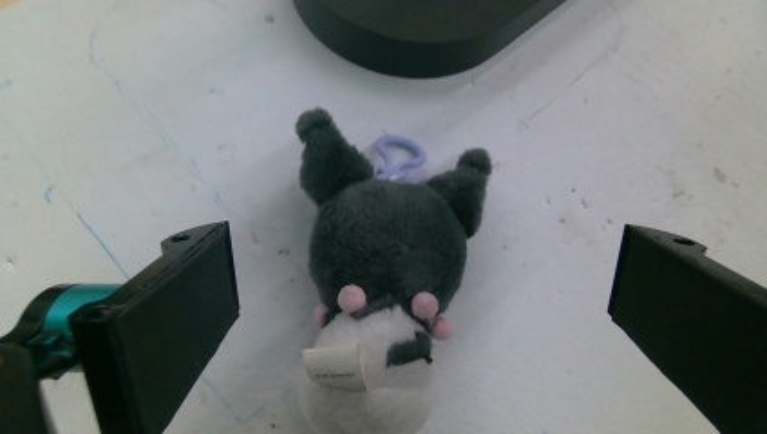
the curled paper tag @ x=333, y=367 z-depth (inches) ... 5
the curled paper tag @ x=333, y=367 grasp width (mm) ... 17
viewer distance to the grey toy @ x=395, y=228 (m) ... 0.14
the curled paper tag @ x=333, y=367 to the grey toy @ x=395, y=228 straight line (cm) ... 5
